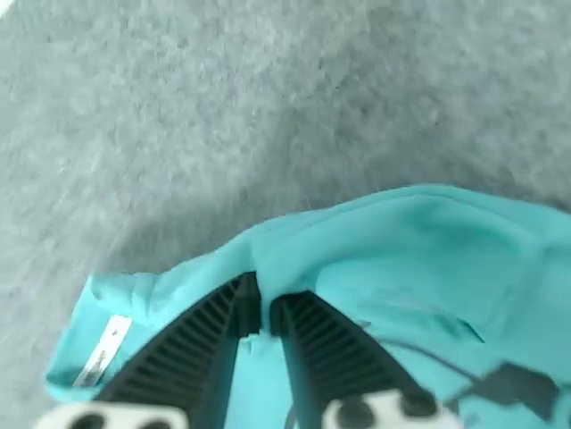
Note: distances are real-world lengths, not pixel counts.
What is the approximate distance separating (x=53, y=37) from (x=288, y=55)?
0.476ft

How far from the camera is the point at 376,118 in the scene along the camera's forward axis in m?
0.182

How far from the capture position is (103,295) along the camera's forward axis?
0.607 feet

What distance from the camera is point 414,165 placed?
178mm

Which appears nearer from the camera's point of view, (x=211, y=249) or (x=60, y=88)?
(x=211, y=249)

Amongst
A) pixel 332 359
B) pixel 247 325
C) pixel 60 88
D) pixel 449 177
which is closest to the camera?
pixel 332 359

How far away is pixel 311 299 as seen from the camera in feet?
0.389

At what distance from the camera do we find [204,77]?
207 millimetres

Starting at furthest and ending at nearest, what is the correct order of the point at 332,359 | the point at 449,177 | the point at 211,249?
the point at 211,249, the point at 449,177, the point at 332,359

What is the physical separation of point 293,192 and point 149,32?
0.386ft

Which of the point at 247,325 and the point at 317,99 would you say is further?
the point at 317,99

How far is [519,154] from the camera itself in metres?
0.166

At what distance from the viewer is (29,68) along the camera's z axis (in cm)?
23.9

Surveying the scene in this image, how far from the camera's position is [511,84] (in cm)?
16.7

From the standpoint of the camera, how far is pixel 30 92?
0.784ft

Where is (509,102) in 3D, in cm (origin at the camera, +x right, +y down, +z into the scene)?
(9.3, -4.7, 16.7)

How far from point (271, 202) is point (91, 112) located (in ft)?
0.388

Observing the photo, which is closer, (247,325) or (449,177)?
(247,325)

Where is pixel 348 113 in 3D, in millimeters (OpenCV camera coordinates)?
(29, -47, 186)

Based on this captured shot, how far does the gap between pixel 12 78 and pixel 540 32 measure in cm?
28.0

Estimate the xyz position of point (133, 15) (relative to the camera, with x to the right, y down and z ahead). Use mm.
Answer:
(-82, -108, 219)

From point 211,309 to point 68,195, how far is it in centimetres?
16.1

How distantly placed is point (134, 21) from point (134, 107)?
0.047 m
